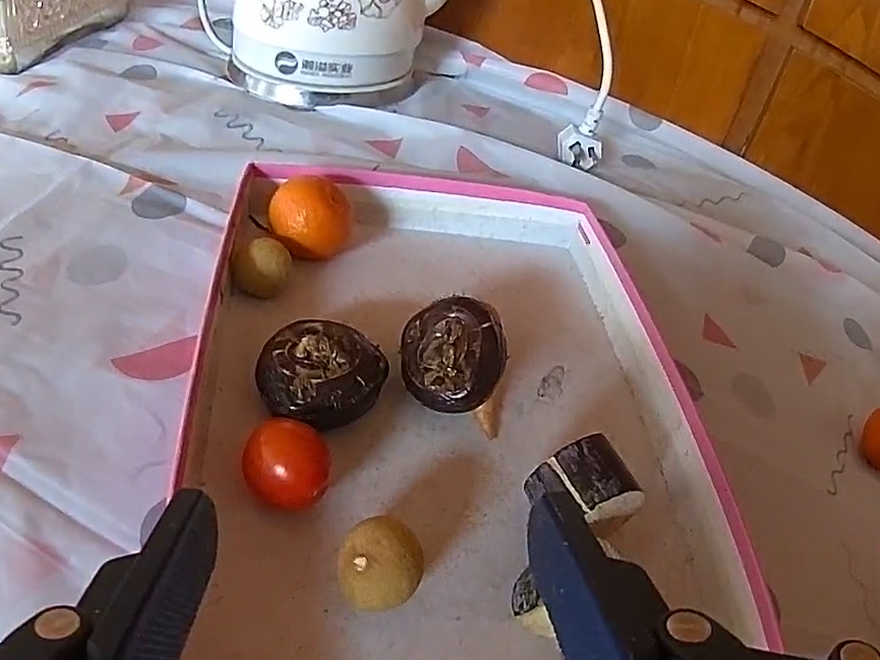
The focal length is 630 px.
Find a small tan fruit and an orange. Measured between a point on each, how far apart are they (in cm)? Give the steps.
Small tan fruit: pixel (260, 264), depth ≈ 26.0 cm
Orange: pixel (312, 216), depth ≈ 27.7 cm
Difference in the image plane ≈ 3.1 cm
Depth difference = 27.7 − 26.0 = 1.7 cm
Total distance = √(difference in the image plane² + depth difference²) = √(3.1² + 1.7²) = 3.5 cm
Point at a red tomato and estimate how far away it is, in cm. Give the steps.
Position in the image: (286, 465)
Edge pixels: (242, 457), (332, 472)
Apparent size = √((332 − 242)² + (472 − 457)²) = 91 px
True size ≈ 2.9 cm
Distance from the camera = focal length × true size / apparent size = 630 × 2.9 / 91 = 20.1 cm
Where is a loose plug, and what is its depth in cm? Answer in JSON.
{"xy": [580, 147], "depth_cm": 41.8}
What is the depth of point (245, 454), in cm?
19.3
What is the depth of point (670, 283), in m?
0.340
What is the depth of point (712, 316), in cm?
32.7
